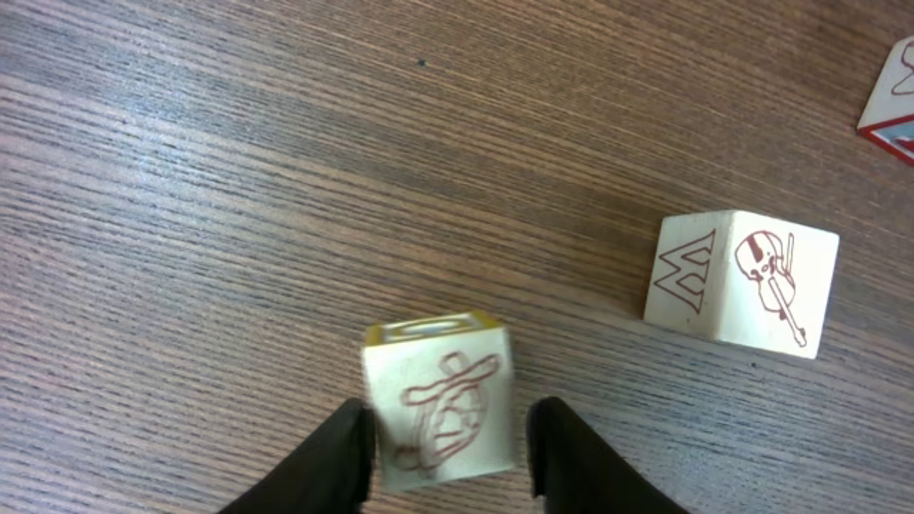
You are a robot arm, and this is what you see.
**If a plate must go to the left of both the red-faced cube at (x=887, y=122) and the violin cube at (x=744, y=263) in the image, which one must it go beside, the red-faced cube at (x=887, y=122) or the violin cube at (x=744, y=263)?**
The violin cube.

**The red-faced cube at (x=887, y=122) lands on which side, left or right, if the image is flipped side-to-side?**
Left.

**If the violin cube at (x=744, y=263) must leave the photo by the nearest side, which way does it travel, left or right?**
Right.

